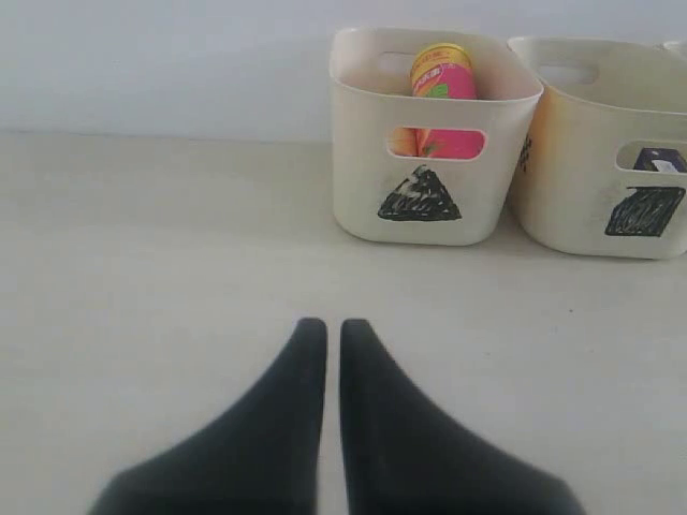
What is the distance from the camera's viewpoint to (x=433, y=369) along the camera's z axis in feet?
1.19

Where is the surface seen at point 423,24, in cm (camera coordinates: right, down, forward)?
(9.3, -23.7, 60.2)

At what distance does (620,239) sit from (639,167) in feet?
0.22

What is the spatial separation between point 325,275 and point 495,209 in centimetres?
16.3

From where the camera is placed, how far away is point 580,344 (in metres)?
0.39

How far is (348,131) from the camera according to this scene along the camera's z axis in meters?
0.43

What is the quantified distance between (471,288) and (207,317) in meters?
0.21

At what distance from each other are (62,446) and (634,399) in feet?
1.16

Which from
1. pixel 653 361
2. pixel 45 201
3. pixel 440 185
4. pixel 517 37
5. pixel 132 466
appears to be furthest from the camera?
pixel 517 37

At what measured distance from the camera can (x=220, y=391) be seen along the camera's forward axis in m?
0.34

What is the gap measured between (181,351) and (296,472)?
331mm

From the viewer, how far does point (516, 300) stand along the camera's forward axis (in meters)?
0.43

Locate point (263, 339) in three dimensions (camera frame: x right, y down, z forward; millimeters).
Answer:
(-56, 76, 379)

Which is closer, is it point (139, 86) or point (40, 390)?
point (40, 390)

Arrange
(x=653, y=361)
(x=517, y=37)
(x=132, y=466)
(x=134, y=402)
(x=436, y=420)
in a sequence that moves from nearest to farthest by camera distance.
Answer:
(x=436, y=420), (x=132, y=466), (x=134, y=402), (x=653, y=361), (x=517, y=37)

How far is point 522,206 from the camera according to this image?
0.50 meters

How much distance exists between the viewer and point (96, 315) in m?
0.39

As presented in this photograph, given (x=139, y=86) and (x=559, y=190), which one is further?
(x=139, y=86)

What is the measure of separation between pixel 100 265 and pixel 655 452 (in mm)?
420

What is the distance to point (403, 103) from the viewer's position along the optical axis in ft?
1.30

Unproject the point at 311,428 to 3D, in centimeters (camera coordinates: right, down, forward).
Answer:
(-0.4, 2.6, 7.0)

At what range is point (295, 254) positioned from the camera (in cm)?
47.0

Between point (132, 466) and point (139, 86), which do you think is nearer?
point (132, 466)
